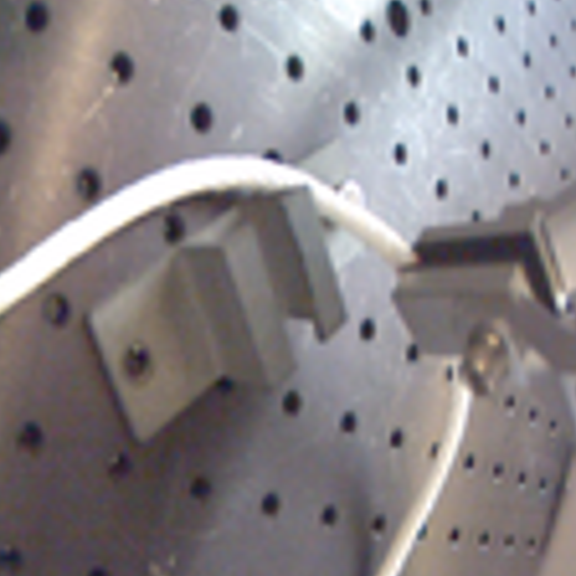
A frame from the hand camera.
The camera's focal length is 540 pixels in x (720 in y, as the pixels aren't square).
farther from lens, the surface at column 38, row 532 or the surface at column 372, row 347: surface at column 372, row 347
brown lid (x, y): brown lid not found
